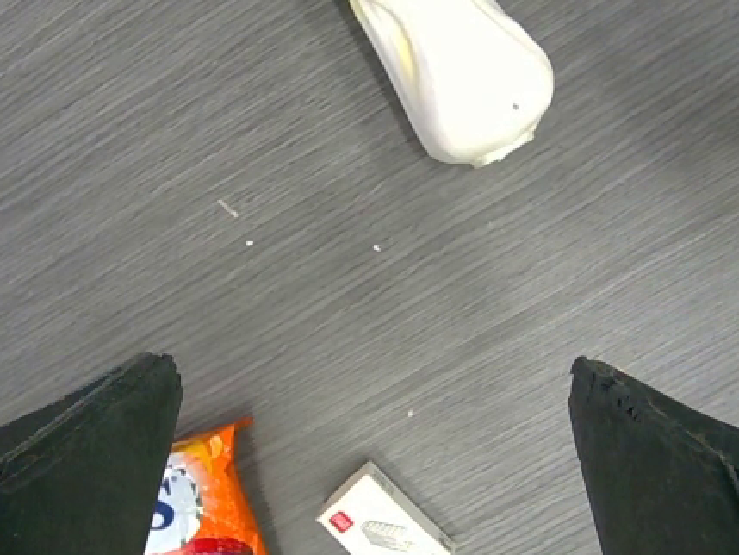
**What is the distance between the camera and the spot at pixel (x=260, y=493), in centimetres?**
30 cm

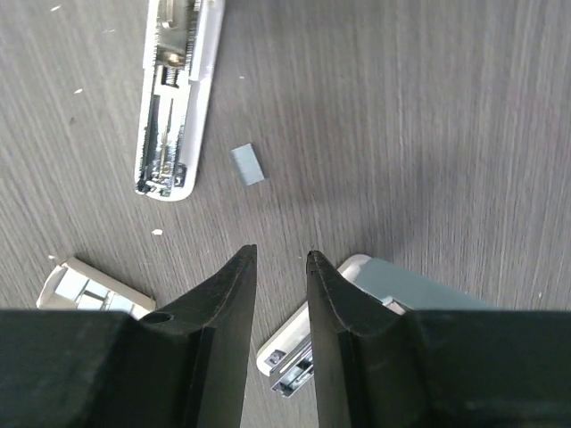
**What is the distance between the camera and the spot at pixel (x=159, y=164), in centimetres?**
17 cm

